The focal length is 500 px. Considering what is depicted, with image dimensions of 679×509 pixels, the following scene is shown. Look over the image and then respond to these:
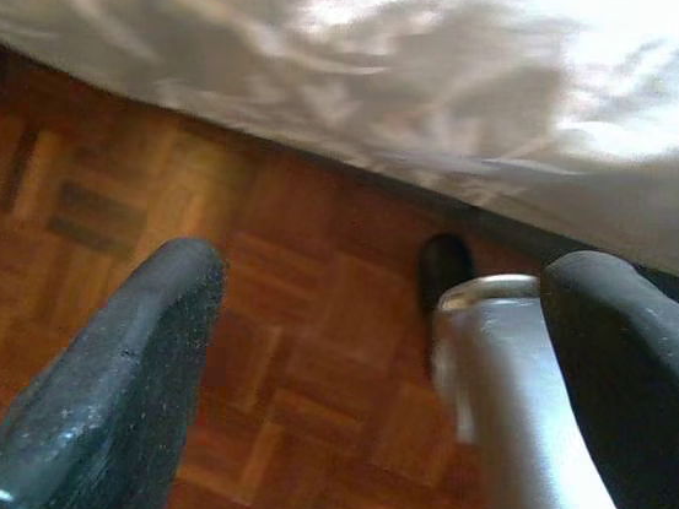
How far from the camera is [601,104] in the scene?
0.23 m

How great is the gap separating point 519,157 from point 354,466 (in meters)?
0.57

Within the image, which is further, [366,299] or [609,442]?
[366,299]

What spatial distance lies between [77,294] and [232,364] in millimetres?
243

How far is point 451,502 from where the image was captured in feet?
2.25

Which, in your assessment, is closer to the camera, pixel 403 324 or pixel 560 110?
pixel 560 110

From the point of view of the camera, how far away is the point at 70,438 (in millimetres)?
53

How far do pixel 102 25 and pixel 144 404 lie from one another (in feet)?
0.92

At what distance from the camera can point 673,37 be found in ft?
0.71

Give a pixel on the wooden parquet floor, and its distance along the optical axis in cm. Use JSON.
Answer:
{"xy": [295, 359], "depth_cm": 69.8}

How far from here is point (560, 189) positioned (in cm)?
26.9

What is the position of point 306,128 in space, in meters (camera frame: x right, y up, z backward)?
(-0.020, 0.077, -0.303)

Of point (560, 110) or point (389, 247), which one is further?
point (389, 247)

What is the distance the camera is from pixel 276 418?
27.79 inches

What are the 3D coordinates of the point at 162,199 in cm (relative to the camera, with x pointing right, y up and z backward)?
(-24.5, 7.7, -68.7)

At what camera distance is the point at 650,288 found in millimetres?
78

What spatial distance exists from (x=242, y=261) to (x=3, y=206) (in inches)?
14.29

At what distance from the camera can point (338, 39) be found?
0.802 ft
